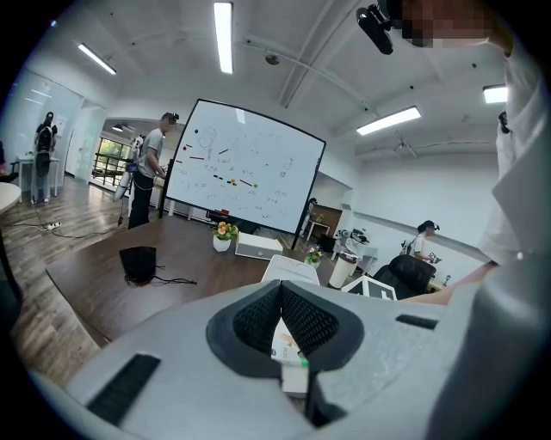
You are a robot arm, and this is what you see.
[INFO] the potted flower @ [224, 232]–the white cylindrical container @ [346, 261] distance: 570 mm
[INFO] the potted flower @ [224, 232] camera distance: 563 mm
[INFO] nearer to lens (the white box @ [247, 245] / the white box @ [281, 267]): the white box @ [281, 267]
